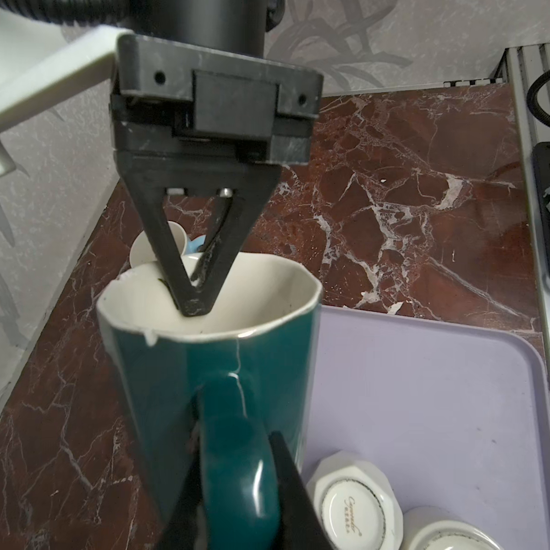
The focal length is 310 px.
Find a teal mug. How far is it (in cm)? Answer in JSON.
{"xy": [215, 373], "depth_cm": 9.0}
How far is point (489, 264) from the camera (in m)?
0.390
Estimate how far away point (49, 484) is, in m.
0.417
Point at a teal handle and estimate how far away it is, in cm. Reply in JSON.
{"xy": [239, 482], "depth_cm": 6.3}
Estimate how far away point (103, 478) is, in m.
0.401
